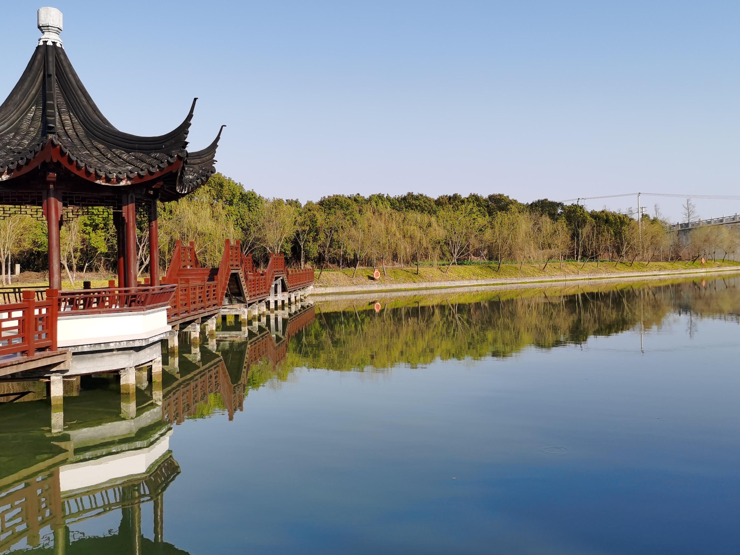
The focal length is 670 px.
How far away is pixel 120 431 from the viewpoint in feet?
26.6

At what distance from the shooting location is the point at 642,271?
49.7 metres

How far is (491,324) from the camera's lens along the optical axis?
19.3 meters

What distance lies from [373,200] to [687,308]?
99.3 ft

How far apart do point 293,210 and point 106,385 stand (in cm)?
2565

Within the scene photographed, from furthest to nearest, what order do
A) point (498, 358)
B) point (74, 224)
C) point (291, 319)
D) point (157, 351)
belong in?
point (74, 224) → point (291, 319) → point (498, 358) → point (157, 351)

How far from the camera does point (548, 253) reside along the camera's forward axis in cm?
4875

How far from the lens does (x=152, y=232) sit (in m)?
10.8

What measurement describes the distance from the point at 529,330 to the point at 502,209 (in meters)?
42.4

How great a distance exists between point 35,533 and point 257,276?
16390 mm

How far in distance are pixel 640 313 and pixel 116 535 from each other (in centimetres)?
1921

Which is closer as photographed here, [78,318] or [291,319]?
[78,318]

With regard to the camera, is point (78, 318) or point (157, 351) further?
point (157, 351)

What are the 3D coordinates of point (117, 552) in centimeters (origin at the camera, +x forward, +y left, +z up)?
(499, 183, -199)

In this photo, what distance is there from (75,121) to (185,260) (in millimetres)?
6519

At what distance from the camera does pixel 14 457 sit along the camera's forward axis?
712cm

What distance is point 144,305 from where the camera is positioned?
360 inches

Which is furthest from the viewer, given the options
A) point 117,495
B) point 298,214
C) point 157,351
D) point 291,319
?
point 298,214

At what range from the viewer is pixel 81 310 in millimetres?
8560

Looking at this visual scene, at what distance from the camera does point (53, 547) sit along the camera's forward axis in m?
5.12

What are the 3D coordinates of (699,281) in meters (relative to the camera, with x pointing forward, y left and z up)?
(42.39, -21.11, -0.24)

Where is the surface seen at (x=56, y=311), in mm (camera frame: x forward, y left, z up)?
(8134, 3711, -396)

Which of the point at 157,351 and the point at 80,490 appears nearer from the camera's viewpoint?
the point at 80,490
